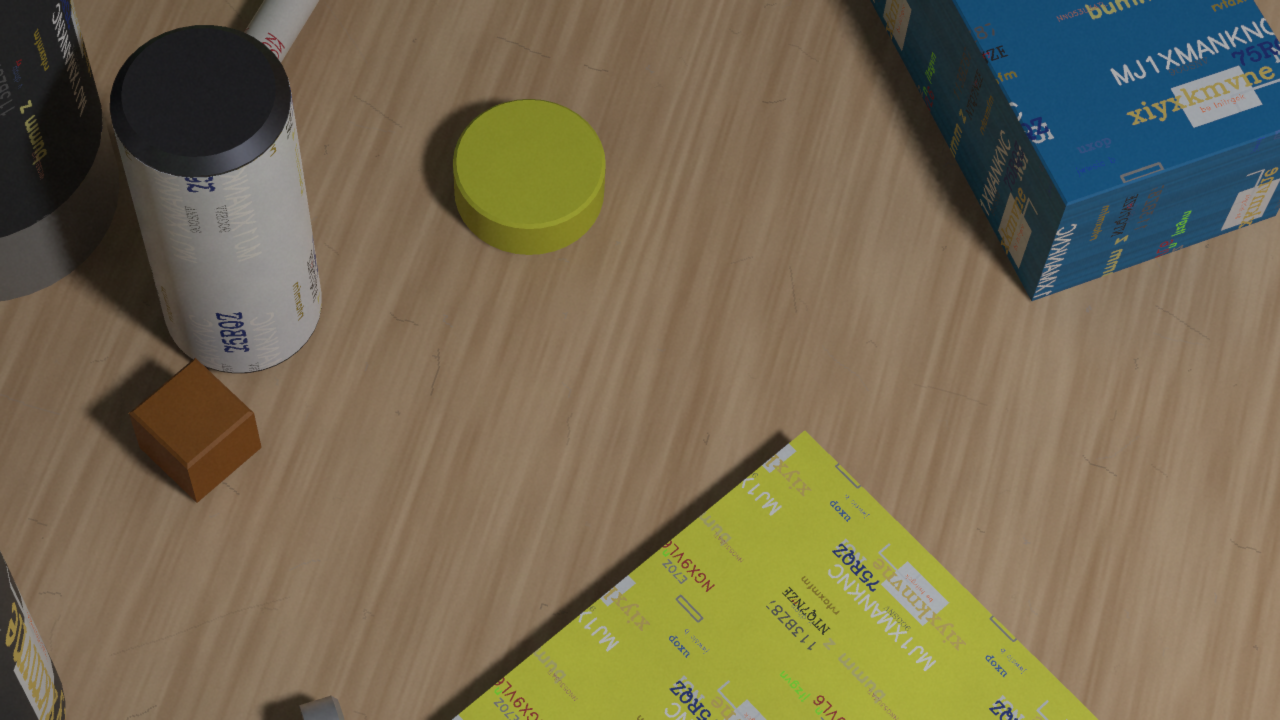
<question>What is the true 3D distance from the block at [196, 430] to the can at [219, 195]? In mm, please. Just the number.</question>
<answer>97</answer>
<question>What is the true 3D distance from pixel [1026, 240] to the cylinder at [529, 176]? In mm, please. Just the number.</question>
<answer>170</answer>
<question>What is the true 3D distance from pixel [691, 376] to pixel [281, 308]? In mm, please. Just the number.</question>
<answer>140</answer>
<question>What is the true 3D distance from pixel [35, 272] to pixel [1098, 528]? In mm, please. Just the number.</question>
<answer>365</answer>
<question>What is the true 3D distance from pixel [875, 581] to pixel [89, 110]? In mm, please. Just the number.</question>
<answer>296</answer>
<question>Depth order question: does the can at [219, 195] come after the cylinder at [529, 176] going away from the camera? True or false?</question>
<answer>False</answer>
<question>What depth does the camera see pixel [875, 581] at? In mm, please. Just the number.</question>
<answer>816</answer>
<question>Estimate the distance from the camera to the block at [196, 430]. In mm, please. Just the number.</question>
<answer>815</answer>
